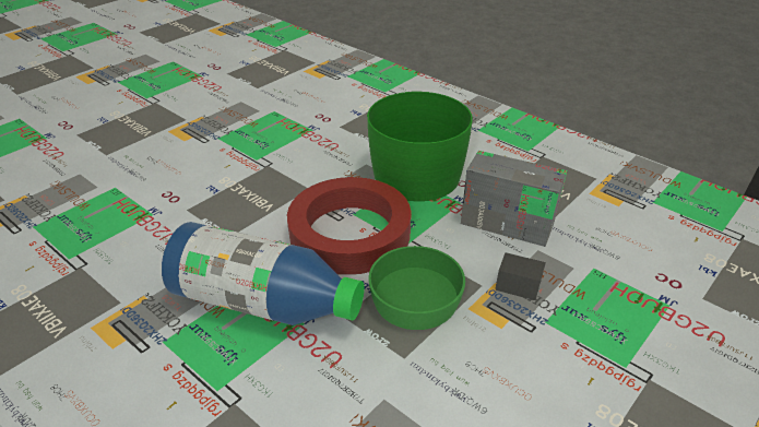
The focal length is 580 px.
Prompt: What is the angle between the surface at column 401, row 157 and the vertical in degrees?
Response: 3°

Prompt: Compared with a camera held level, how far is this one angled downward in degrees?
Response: 38°

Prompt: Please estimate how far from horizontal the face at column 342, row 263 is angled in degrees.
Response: 90°

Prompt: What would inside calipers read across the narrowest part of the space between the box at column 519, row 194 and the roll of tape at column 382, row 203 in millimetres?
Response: 48 mm

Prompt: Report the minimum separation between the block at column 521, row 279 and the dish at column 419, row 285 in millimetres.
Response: 28 mm

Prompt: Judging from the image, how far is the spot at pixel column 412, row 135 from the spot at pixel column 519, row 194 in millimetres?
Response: 170 mm

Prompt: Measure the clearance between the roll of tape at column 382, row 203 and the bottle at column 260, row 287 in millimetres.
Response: 20 mm

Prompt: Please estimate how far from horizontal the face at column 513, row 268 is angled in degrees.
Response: 2°

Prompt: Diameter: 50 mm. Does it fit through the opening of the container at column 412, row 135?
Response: yes

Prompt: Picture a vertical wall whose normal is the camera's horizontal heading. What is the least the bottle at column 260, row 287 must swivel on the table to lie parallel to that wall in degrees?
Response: 19°

